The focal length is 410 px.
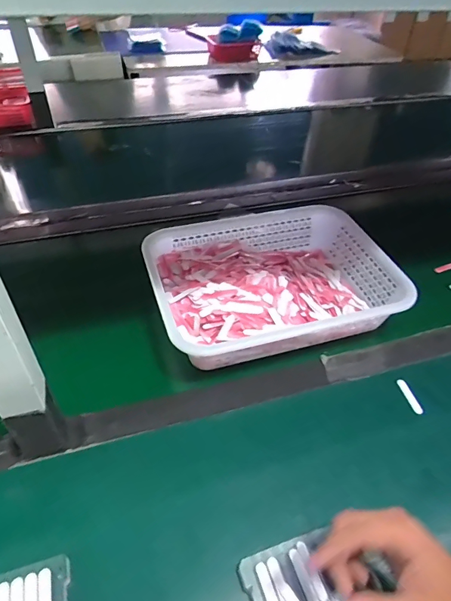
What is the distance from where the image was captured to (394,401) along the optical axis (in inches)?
21.80

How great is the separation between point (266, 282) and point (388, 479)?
30.1 cm

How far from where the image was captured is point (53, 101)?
82.29 inches

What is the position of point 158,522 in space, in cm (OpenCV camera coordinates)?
(-7.2, 24.2, 44.8)

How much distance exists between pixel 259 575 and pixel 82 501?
7.80 inches

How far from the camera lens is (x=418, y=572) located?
1.016 ft

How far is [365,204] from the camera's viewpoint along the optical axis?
113.4cm

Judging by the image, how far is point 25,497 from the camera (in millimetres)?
439

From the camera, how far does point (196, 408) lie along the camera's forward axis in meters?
0.527

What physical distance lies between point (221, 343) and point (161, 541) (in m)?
0.232

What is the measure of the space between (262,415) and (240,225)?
333mm

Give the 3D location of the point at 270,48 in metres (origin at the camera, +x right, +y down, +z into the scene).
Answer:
(0.197, -1.100, 1.798)

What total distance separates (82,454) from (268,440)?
0.222 meters

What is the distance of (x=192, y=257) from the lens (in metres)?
0.659

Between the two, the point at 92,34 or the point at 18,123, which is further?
the point at 92,34

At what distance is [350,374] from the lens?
1.894 feet

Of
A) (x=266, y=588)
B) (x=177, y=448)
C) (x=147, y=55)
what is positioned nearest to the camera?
(x=266, y=588)

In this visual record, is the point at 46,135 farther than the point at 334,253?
Yes

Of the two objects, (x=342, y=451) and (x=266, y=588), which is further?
(x=342, y=451)

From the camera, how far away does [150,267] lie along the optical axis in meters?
0.601

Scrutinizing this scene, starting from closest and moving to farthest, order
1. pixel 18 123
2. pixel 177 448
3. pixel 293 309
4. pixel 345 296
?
pixel 177 448, pixel 293 309, pixel 345 296, pixel 18 123

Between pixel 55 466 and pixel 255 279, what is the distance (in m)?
0.351

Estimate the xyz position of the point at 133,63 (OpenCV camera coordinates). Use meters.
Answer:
(-0.396, -1.019, 1.771)
